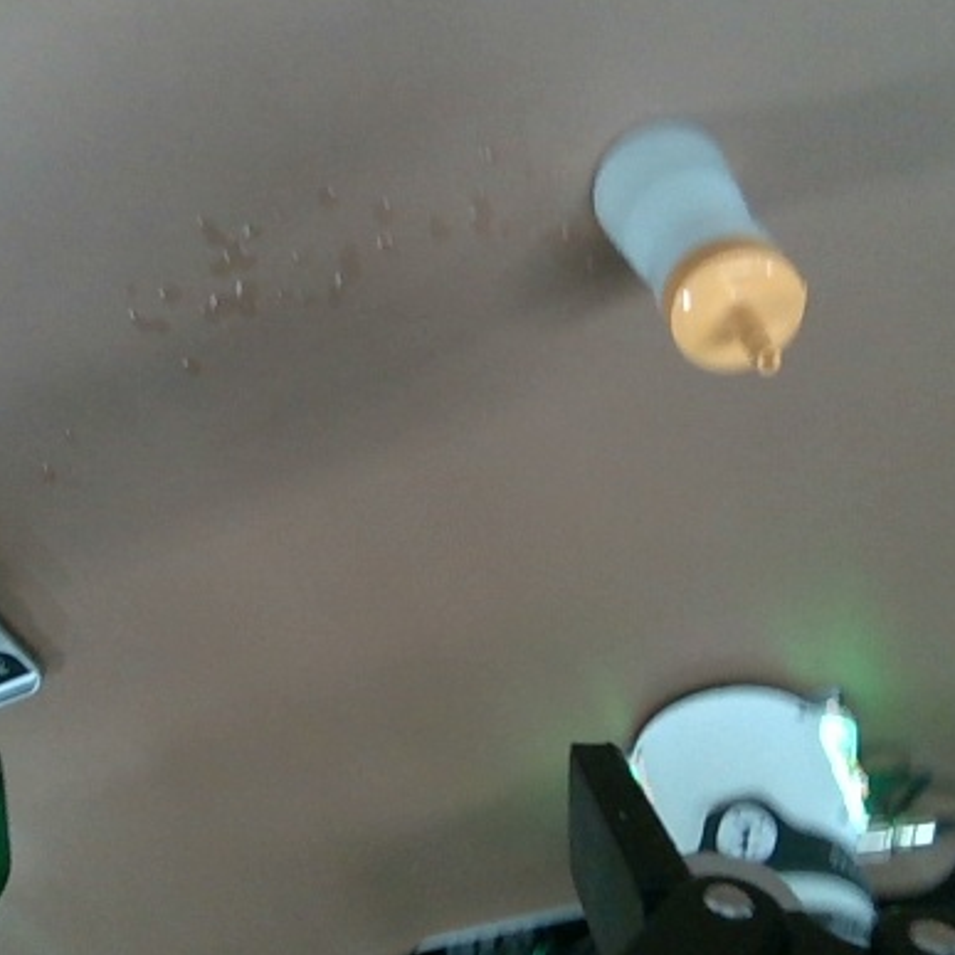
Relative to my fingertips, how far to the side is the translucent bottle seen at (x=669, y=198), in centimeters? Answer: 16.1 cm to the right
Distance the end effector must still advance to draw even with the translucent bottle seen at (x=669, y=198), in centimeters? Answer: roughly 29.5 cm
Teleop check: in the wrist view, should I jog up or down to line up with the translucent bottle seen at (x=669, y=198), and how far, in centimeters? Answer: 12.5 cm up
